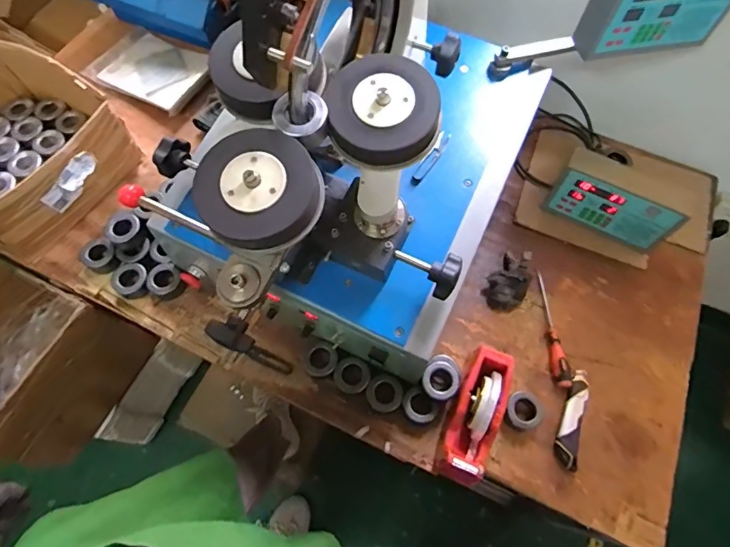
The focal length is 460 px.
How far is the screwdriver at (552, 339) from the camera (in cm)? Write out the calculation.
Edge pixels: (537, 273), (569, 387)
True span parallel to the image plane ≈ 22.1 cm
Span in pixels = sqrt((569 - 537)^2 + (387 - 273)^2) = 118 px
Depth = focal length * true span / span in pixels = 460 * 22.1 / 118 = 86.2 cm
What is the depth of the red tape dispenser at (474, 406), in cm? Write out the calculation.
Edge pixels: (499, 350), (454, 480)
True span parallel to the image plane ≈ 22.0 cm
Span in pixels = sqrt((499 - 454)^2 + (480 - 350)^2) = 138 px
Depth = focal length * true span / span in pixels = 460 * 22.0 / 138 = 73.3 cm
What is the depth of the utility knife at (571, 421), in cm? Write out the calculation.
Edge pixels: (581, 370), (564, 468)
True span parallel to the image plane ≈ 17.0 cm
Span in pixels = sqrt((581 - 564)^2 + (468 - 370)^2) = 99 px
Depth = focal length * true span / span in pixels = 460 * 17.0 / 99 = 79.0 cm
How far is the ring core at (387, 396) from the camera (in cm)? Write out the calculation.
Edge pixels: (383, 372), (383, 414)
True span parallel to the image plane ≈ 7.1 cm
Span in pixels = 414 - 372 = 42 px
Depth = focal length * true span / span in pixels = 460 * 7.1 / 42 = 77.8 cm
